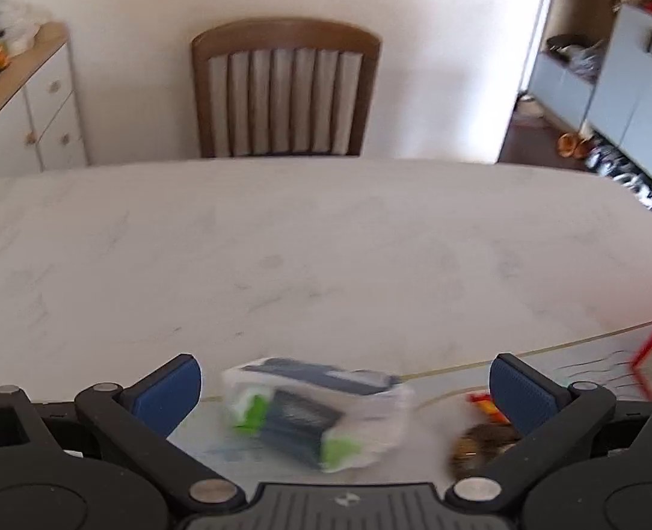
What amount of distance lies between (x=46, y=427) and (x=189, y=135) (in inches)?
46.67

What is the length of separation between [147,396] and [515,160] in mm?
2408

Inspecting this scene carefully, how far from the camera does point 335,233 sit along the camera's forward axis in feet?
1.428

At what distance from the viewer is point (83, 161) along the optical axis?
1.044 meters

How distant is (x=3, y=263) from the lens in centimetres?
36.4

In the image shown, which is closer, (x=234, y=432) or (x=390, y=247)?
(x=234, y=432)

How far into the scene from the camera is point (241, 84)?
102.0 centimetres

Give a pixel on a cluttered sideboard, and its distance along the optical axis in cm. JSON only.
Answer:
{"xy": [20, 103], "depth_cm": 65.8}

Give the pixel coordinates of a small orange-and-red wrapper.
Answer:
(486, 403)

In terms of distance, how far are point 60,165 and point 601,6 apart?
3.141 m

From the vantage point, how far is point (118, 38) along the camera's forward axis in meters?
0.918

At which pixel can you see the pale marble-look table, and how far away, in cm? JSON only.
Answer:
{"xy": [291, 235], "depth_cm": 42.7}

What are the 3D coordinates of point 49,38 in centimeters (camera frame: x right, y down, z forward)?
(-66.5, -52.5, 82.3)

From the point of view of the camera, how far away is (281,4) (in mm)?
961

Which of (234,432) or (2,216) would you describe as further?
(2,216)

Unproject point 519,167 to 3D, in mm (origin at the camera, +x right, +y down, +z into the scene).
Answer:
(266, -133, 571)

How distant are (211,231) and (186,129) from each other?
830 millimetres

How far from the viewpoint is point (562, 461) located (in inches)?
2.58

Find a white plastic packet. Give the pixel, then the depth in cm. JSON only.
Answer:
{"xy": [318, 412], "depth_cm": 25.1}

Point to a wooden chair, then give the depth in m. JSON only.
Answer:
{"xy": [285, 91], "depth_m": 1.065}

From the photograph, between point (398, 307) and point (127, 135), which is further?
point (127, 135)

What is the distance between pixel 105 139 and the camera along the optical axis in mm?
1093
